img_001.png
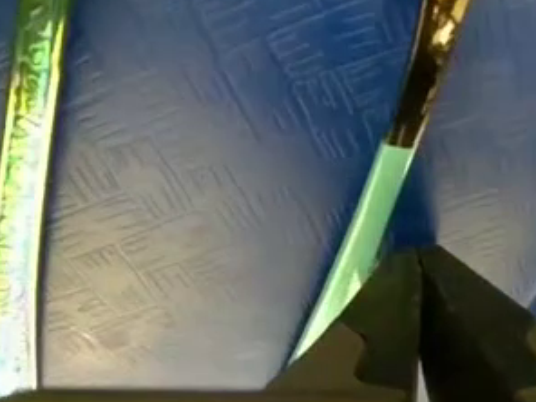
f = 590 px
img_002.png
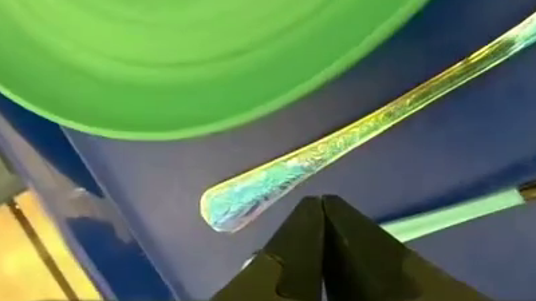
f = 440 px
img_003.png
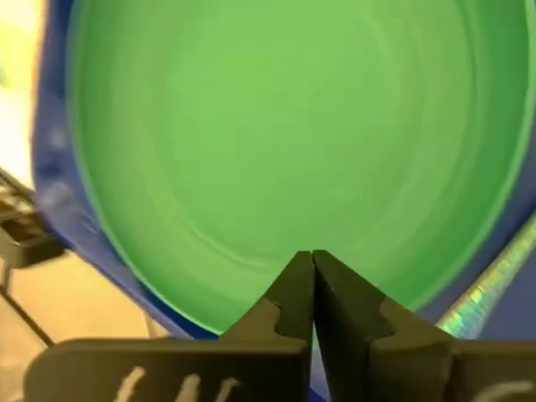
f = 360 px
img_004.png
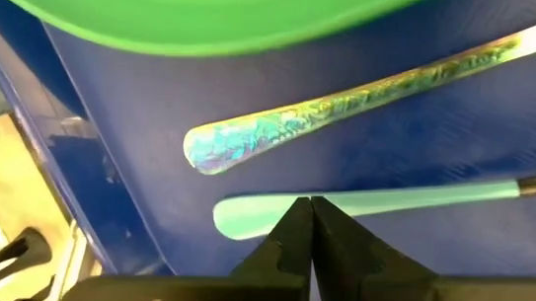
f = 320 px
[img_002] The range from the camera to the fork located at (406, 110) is 0.138 m.
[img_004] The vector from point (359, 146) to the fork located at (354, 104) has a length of 0.016 m.
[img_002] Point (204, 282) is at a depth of 0.214 m.
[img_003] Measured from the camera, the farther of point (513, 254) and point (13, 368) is point (13, 368).
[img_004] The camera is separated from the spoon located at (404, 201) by 0.112 m.
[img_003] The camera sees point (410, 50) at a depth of 0.171 m.
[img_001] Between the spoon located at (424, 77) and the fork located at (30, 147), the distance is 0.059 m.
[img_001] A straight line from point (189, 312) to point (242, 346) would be 0.015 m long.
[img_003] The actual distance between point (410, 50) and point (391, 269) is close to 0.107 m.
